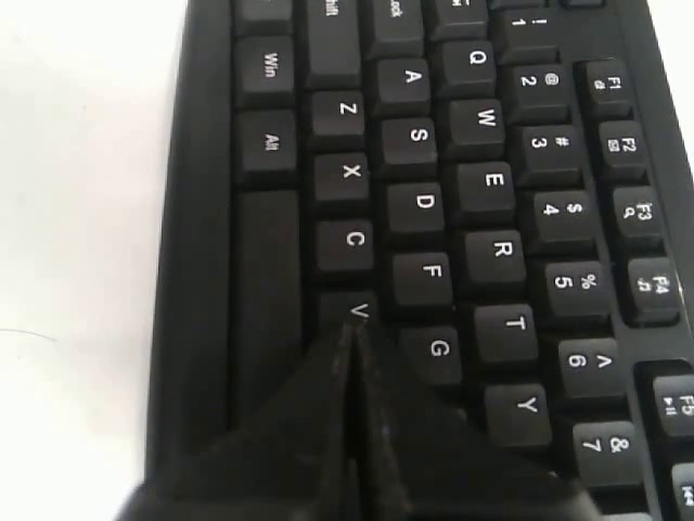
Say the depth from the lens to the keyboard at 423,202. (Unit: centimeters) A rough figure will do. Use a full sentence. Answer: Measured from the camera, the keyboard at 423,202 is 14 centimeters away.
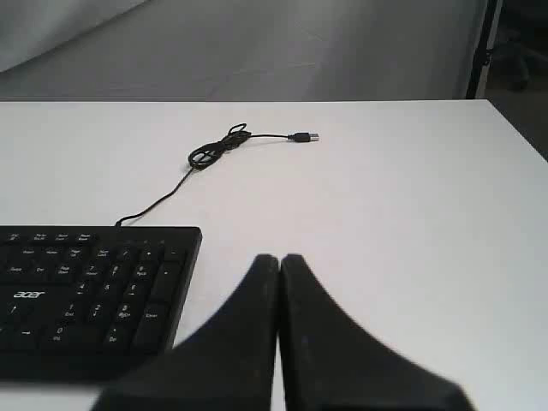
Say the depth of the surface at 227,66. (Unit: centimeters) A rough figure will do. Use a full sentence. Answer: Measured from the camera, the surface at 227,66 is 96 centimeters away.
